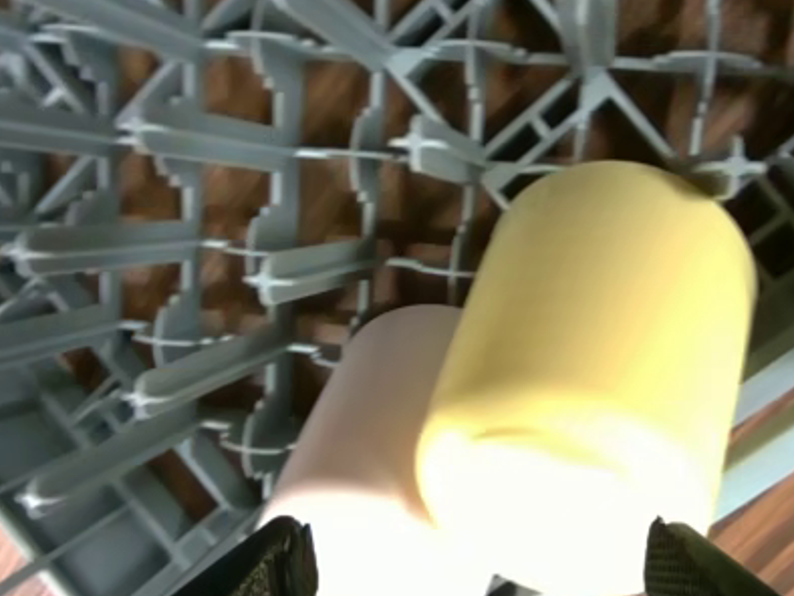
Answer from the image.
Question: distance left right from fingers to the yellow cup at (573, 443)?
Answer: Roughly 1.8 centimetres to the right for the yellow cup at (573, 443).

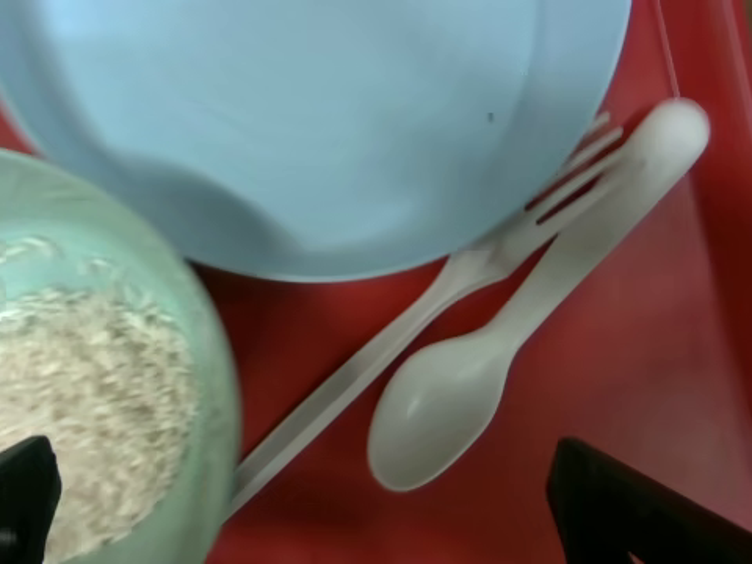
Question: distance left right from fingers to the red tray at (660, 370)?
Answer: Roughly 12.5 centimetres to the right for the red tray at (660, 370).

